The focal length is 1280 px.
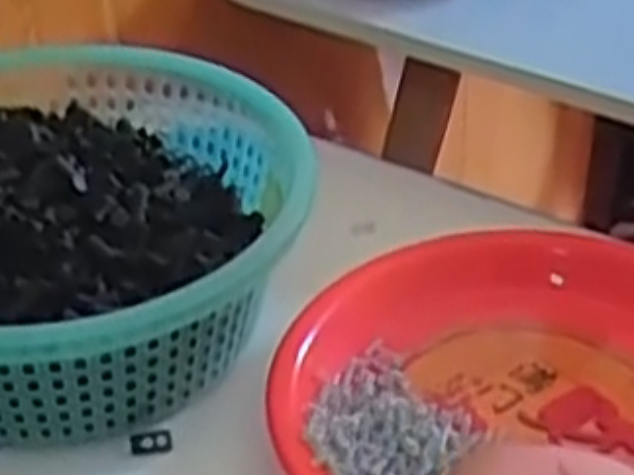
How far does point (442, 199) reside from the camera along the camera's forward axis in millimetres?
776

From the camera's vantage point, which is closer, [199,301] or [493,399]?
[199,301]

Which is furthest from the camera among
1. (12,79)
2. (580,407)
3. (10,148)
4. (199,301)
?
(12,79)

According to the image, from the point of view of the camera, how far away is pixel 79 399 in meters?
0.550

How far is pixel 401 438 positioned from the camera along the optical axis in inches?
22.34

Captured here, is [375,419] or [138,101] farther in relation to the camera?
[138,101]

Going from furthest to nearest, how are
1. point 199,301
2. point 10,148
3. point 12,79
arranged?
point 12,79
point 10,148
point 199,301

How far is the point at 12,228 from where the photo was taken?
587 mm

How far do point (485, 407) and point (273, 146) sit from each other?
7.04 inches

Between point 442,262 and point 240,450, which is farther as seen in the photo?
point 442,262

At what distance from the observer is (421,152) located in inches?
38.30

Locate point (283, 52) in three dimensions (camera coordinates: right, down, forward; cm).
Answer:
(-2.3, -13.0, 89.8)

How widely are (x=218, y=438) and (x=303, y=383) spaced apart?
0.155 ft

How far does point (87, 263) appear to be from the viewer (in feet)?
1.875

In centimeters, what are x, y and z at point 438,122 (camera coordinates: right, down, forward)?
(8.9, -8.4, 93.3)

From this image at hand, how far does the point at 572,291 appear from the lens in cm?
65.4

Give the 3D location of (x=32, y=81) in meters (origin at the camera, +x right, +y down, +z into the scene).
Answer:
(-0.161, -0.088, 0.725)

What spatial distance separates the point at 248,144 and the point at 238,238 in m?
0.074

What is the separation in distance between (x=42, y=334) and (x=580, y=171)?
4.239 feet

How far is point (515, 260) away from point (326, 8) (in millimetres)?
253

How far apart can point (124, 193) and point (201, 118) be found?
3.75 inches

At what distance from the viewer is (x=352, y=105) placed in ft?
3.016

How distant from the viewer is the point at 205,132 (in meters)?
0.714
